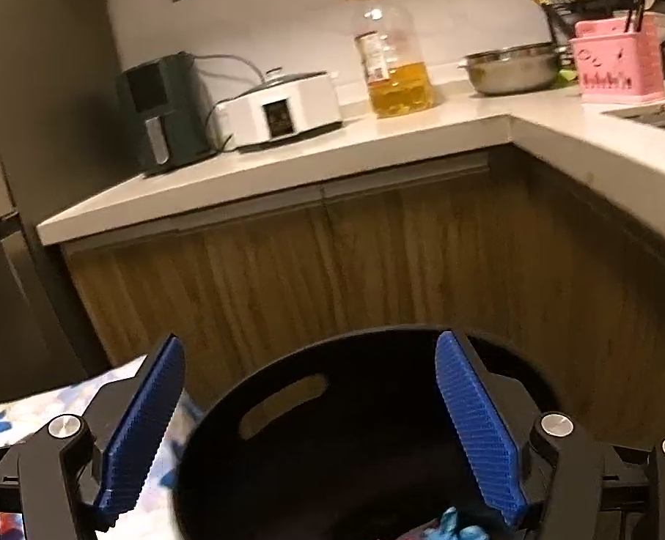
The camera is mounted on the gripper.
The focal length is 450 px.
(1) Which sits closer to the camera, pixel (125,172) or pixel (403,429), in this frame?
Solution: pixel (403,429)
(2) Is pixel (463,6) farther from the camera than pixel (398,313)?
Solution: yep
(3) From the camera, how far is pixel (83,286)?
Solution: Maybe 902mm.
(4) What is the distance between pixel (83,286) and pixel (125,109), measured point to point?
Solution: The distance is about 480mm.
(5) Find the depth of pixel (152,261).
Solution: Approximately 850mm.
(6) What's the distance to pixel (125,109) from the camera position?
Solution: 1028mm or so.
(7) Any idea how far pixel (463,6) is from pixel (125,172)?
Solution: Close to 1091mm.
